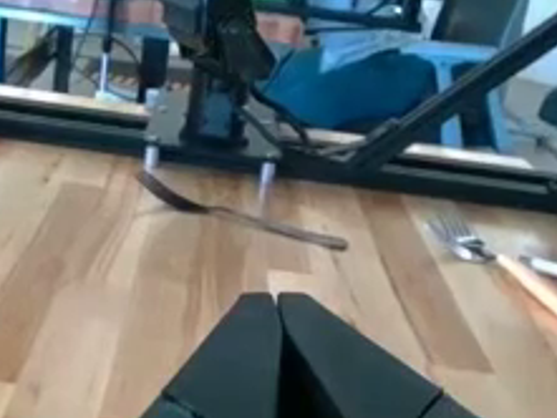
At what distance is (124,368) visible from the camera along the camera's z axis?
432 millimetres

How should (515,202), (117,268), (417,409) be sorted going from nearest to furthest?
(417,409)
(117,268)
(515,202)

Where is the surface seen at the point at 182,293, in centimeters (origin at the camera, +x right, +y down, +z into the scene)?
(-6.3, 5.4, 52.4)

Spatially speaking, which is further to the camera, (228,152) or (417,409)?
(228,152)

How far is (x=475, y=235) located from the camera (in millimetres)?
698

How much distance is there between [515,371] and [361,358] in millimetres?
448

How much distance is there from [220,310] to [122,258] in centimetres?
8.9

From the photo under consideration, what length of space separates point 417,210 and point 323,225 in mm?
112

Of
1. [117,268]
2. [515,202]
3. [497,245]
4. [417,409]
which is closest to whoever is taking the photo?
[417,409]

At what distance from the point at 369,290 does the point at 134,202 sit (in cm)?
20.5

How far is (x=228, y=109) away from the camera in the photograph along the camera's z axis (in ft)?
2.447

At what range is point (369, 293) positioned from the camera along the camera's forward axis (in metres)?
0.571

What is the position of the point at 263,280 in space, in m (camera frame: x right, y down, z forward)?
(-0.012, 0.049, 0.559)

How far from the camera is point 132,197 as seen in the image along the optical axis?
2.161 feet

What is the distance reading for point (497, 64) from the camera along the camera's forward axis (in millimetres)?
744

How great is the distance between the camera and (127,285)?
0.518 m

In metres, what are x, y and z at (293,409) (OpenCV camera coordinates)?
(0.001, 0.022, 0.089)

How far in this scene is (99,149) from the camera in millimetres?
753

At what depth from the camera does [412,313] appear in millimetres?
553

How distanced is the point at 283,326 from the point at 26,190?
58.2cm

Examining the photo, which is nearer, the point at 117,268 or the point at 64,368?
the point at 64,368

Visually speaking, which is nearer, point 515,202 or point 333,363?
point 333,363

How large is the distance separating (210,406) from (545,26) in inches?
28.56
